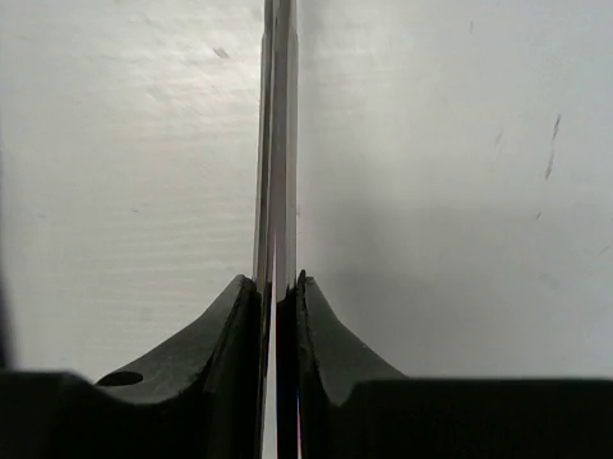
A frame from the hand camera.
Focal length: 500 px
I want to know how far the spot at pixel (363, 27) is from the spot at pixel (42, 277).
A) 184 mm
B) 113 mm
A
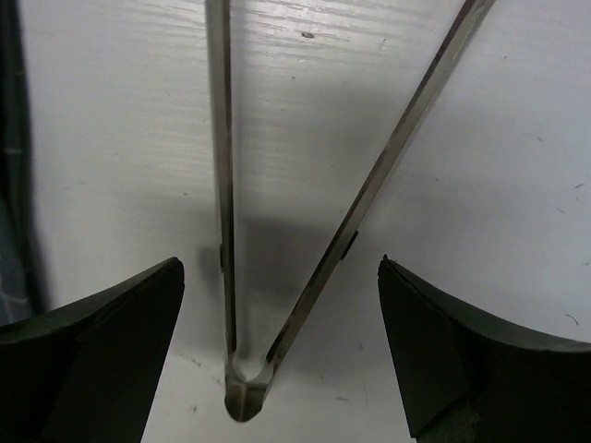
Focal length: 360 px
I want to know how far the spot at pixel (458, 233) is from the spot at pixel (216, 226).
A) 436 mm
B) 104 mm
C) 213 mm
B
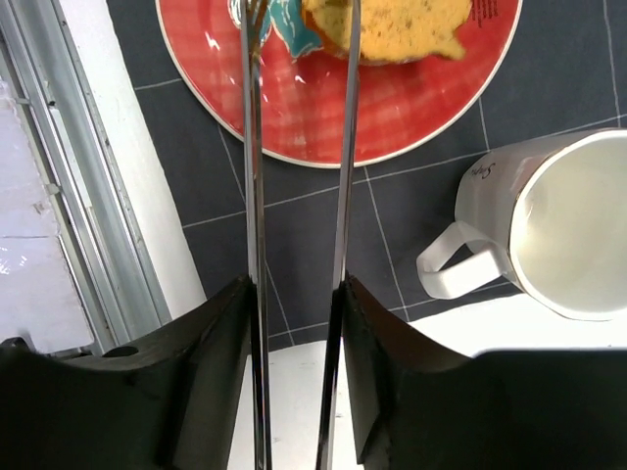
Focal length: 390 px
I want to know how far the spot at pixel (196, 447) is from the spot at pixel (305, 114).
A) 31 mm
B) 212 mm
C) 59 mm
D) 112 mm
B
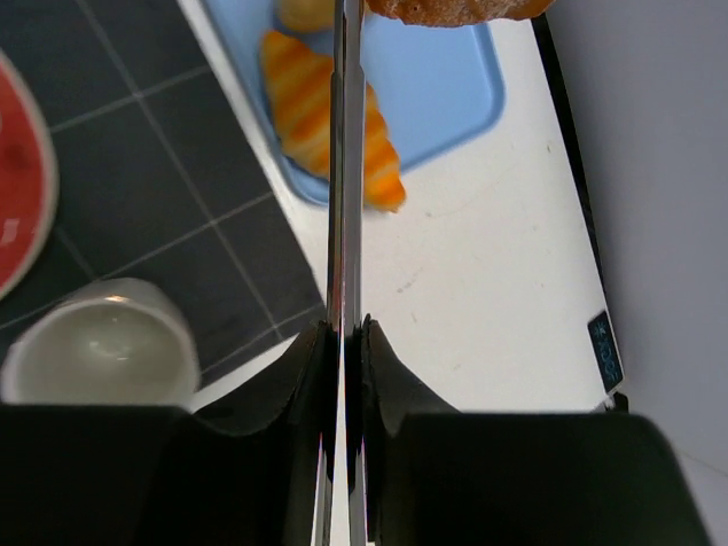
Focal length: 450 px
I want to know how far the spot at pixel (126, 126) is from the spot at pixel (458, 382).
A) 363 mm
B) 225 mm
A
